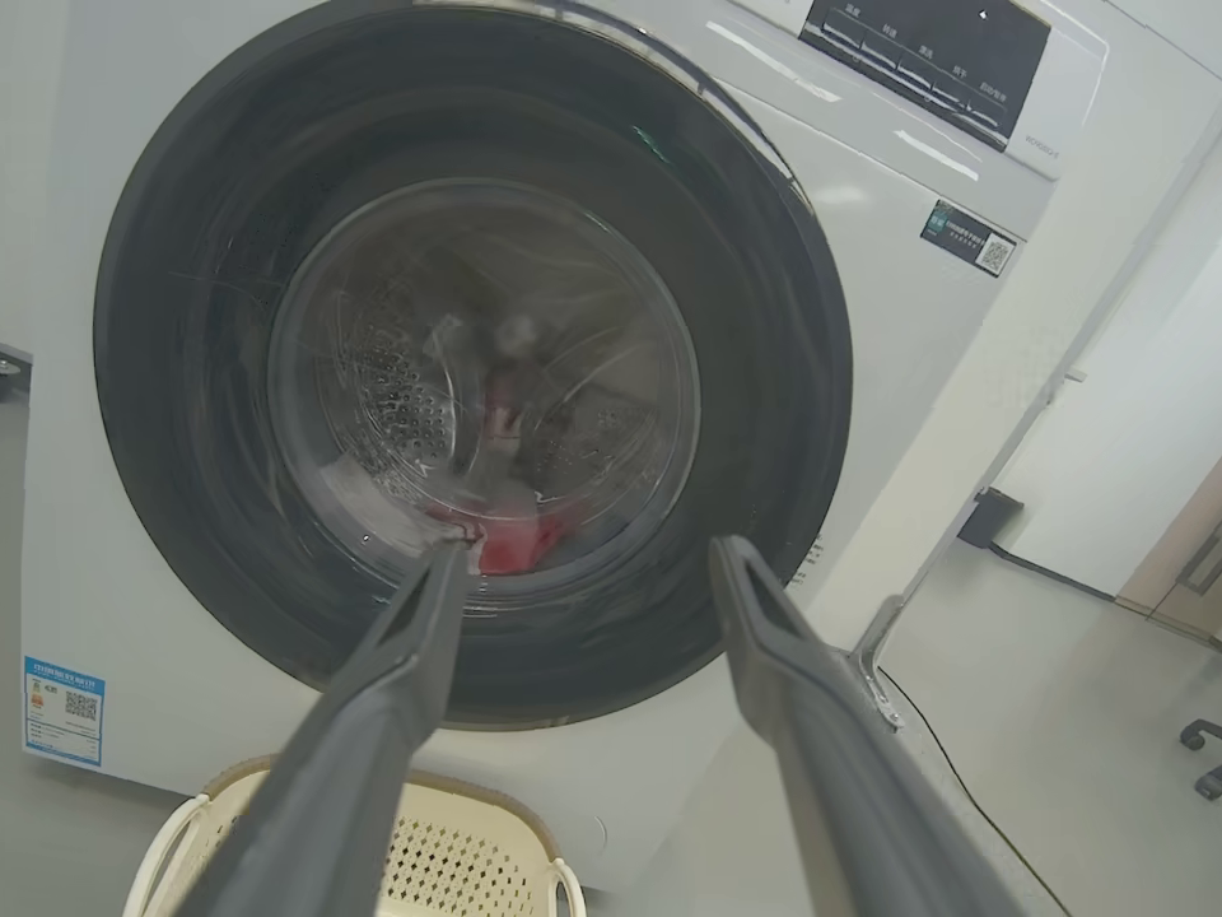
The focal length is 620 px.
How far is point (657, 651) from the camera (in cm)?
42.4
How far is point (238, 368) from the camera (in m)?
0.368
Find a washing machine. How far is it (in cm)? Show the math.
Position in the image: (521, 275)
Opposite edges: (31, 409), (905, 448)
Span in the image = √((905 - 31)² + (448 - 409)²) = 875 px
True span ≈ 55.1 cm
Distance from the camera = focal length · true span / span in the image = 620 · 55.1 / 875 = 39.0 cm
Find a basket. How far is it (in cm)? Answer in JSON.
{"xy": [470, 867], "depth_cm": 47.9}
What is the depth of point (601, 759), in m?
0.515
